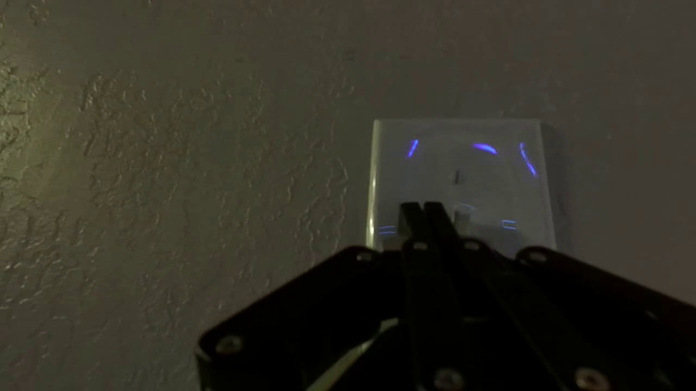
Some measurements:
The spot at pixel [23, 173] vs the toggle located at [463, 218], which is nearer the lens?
toggle located at [463, 218]
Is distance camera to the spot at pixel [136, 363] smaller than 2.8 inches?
nope
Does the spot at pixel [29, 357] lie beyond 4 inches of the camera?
yep
